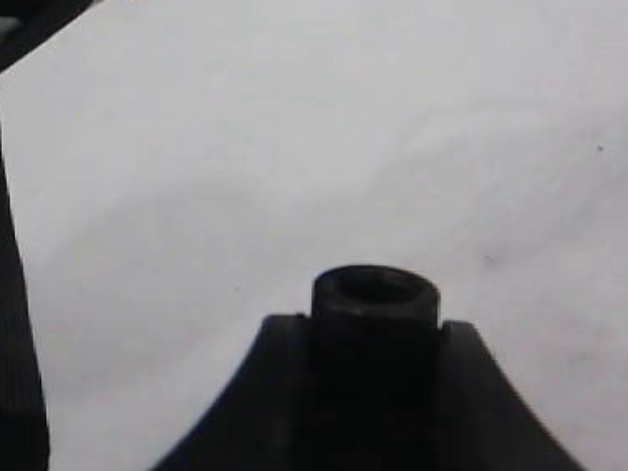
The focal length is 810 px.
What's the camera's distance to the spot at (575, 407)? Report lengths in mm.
270
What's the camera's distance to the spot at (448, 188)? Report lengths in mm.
352
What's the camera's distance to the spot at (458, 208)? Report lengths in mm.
343
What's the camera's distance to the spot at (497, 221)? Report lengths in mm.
329
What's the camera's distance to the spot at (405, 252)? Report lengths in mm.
343
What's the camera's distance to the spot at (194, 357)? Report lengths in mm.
368
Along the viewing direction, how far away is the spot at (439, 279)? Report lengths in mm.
326
